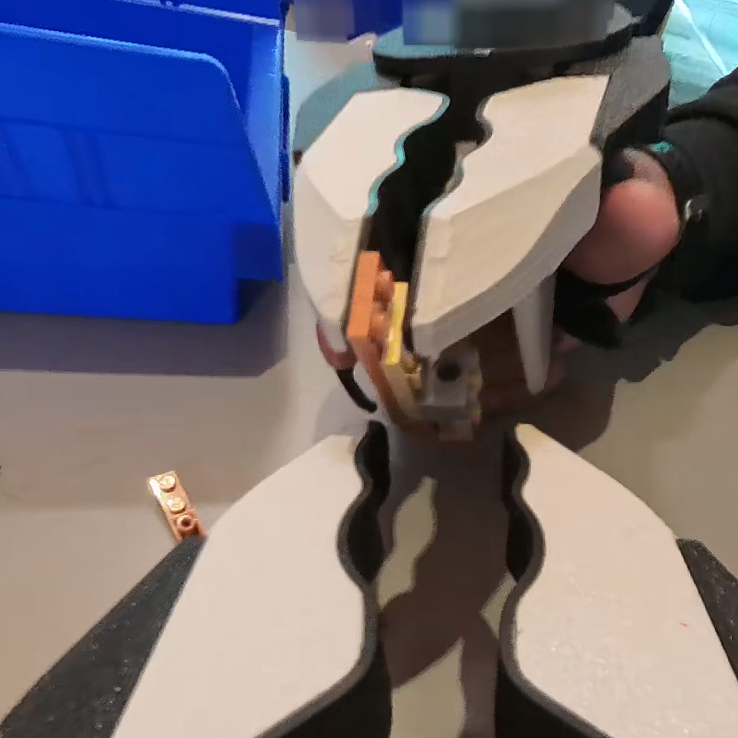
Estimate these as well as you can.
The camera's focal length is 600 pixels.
**i need the depth for the spot at column 291, row 613**
76 millimetres

**Looking at this photo, what's the depth of the spot at column 13, row 244?**
236 millimetres

**What depth would a depth sensor at the camera report for the spot at column 394, row 531?**
199 millimetres

**Say which is nearer to the lens: the spot at column 512, row 405 or the spot at column 241, row 515.**
The spot at column 241, row 515

